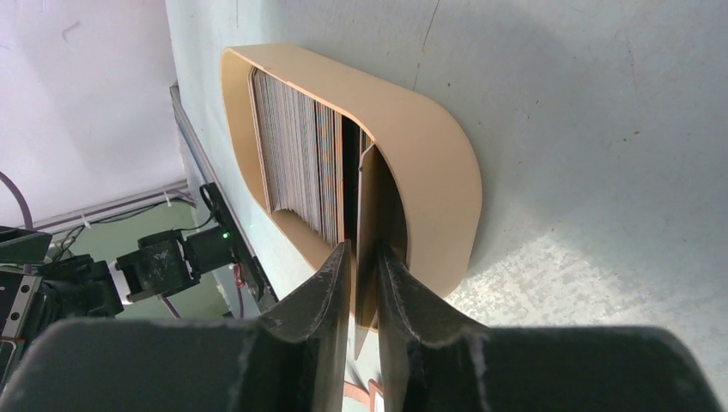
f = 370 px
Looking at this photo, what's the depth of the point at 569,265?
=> 4.9 in.
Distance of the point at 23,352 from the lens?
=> Maybe 10.7 in.
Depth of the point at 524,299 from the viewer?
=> It's 5.7 in away.
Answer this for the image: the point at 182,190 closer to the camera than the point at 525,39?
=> no
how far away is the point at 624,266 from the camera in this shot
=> Somewhere near 4.3 in.
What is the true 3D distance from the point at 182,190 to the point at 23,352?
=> Estimated: 25.7 in.
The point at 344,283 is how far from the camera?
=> Estimated at 4.2 in.
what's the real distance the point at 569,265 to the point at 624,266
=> ~0.7 in
